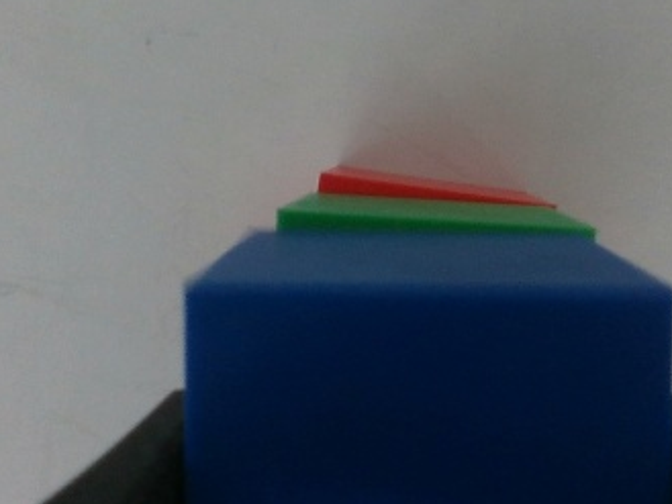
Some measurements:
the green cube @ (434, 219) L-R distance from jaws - Right 0.006 m.
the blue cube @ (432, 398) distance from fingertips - 0.024 m.
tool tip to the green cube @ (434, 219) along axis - 0.058 m.
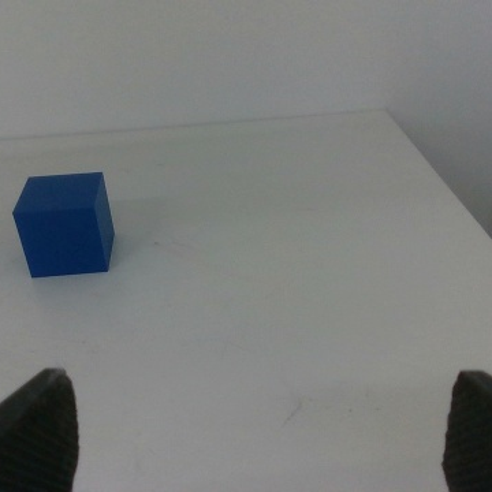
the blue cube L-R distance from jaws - Left 0.112 m.
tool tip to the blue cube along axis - 0.271 m.
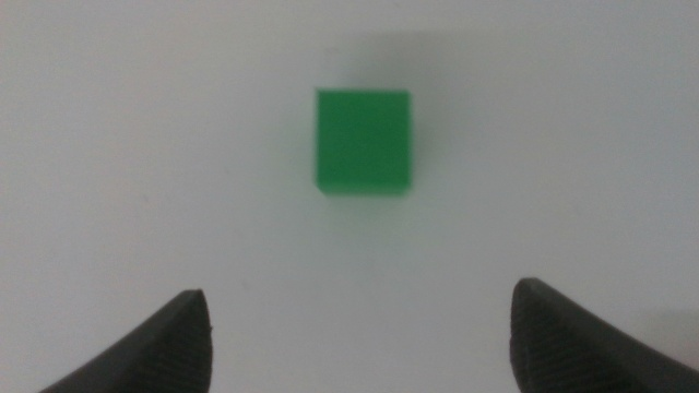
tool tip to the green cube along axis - 0.147 m.
